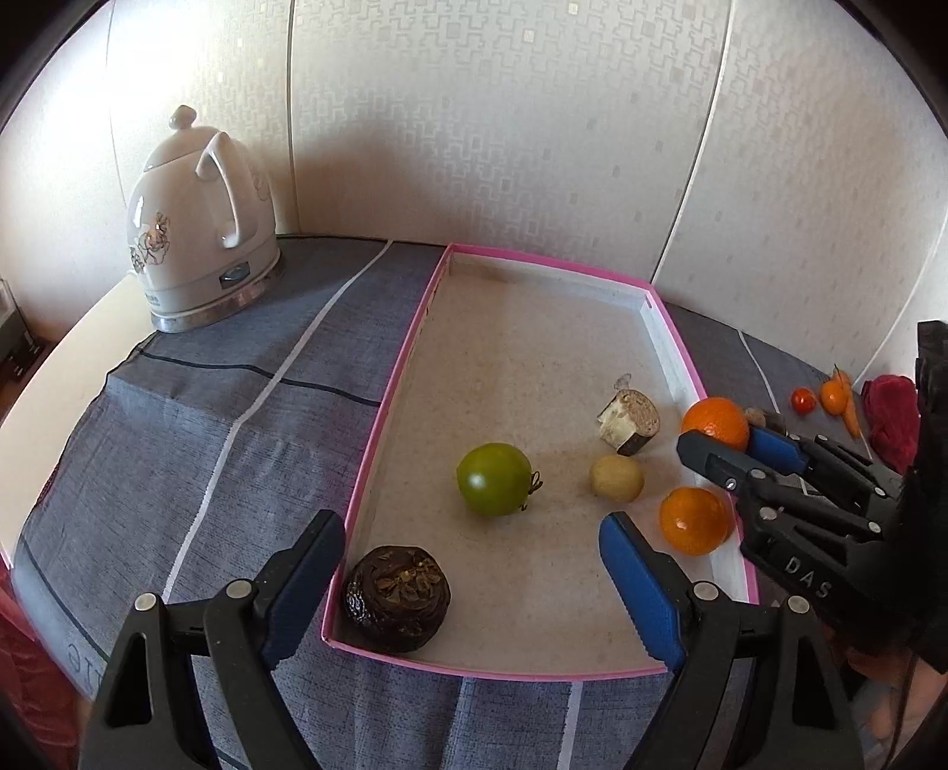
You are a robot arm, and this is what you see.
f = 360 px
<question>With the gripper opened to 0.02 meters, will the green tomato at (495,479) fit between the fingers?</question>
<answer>no</answer>
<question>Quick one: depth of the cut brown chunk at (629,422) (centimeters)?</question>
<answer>Around 18.5 centimeters.</answer>
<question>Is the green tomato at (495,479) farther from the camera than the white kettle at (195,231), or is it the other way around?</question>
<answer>The white kettle is deeper.</answer>
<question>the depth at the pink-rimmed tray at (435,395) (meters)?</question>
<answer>Roughly 0.214 meters from the viewpoint.</answer>
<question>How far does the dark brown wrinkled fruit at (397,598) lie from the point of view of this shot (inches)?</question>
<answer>Around 4.5 inches.</answer>
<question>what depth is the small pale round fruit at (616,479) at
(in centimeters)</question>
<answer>Somewhere near 16.2 centimeters.</answer>
